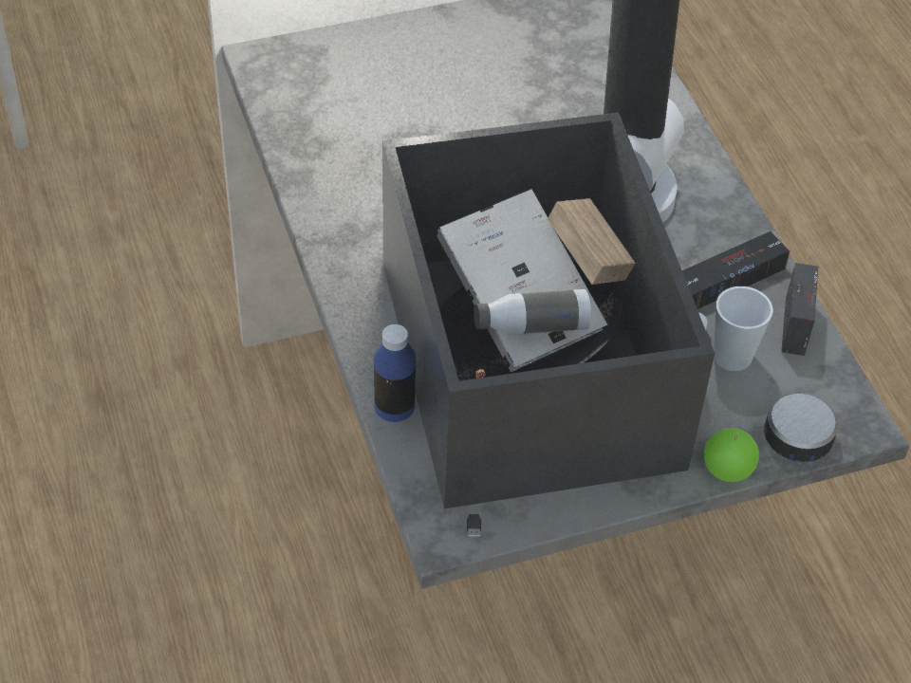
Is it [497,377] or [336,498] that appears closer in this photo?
[497,377]

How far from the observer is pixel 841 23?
146.44 inches

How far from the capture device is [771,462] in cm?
209.0

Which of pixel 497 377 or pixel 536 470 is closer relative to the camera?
pixel 497 377

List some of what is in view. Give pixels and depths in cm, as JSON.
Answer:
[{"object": "box", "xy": [735, 267], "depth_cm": 224.7}, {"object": "book", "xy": [515, 265], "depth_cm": 208.6}]

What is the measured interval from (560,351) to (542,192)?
0.235 meters

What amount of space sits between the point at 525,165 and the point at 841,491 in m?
1.041

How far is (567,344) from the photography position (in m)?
2.088

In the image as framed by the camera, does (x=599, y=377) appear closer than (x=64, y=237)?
Yes

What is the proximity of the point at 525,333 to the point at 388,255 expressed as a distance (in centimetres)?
26.3

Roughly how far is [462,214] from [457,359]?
0.207 m

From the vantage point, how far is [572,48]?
2.576m

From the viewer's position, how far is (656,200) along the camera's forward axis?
2325 mm

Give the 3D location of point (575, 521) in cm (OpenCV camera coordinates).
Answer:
(14.1, 21.1, 202.6)

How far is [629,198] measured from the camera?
83.42 inches

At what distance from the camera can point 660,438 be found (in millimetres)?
2015

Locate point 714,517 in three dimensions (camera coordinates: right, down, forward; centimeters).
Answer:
(43.0, 29.3, 287.4)

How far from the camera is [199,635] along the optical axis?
2.700 m
